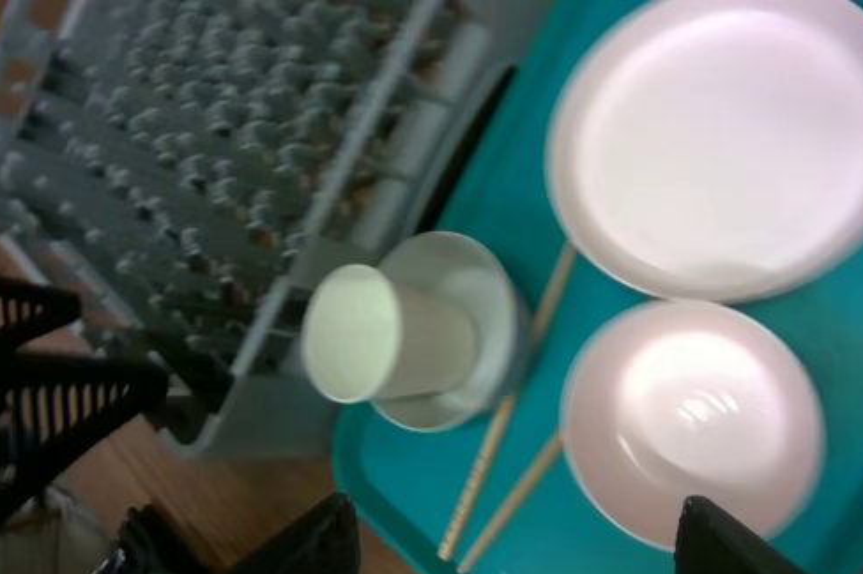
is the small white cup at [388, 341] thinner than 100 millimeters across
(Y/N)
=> Y
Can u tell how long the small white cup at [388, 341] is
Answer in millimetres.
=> 102 millimeters
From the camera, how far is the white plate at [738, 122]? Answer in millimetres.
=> 321 millimeters
